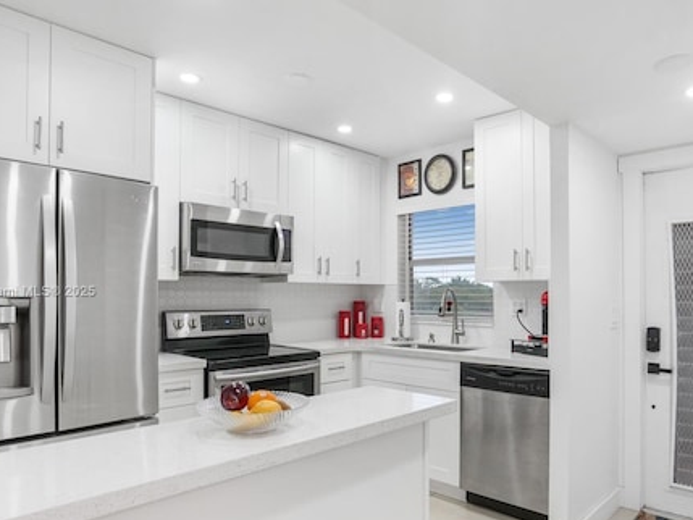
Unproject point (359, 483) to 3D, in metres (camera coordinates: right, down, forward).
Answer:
(0.04, 0.63, 1.45)

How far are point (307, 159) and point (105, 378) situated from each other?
2.15 meters

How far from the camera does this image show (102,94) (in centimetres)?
270

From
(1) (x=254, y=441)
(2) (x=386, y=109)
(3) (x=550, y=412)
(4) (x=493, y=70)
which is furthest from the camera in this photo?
(2) (x=386, y=109)

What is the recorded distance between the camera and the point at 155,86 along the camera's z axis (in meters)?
3.16

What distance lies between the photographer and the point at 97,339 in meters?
2.52

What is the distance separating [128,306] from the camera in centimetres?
262

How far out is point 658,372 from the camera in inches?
119

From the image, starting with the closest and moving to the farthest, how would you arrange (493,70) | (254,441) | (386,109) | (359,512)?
(254,441)
(359,512)
(493,70)
(386,109)

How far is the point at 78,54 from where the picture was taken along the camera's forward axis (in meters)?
2.63

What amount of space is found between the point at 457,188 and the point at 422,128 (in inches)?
23.2

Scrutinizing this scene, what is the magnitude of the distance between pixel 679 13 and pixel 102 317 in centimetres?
260

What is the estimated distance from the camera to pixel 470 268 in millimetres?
4100

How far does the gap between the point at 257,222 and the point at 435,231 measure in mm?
1503

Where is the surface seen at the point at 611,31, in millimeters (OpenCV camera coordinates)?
(940, -808, 1819)

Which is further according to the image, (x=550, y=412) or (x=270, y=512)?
(x=550, y=412)

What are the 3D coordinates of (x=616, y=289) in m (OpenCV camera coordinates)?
(1.69, 0.18, 3.12)

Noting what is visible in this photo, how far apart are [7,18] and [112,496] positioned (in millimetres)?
2291

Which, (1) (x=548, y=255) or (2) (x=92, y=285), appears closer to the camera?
(2) (x=92, y=285)

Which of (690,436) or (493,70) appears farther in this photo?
(690,436)

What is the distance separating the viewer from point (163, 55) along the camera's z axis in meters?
2.82

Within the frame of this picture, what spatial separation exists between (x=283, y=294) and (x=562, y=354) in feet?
7.45

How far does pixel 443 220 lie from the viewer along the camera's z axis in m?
4.28
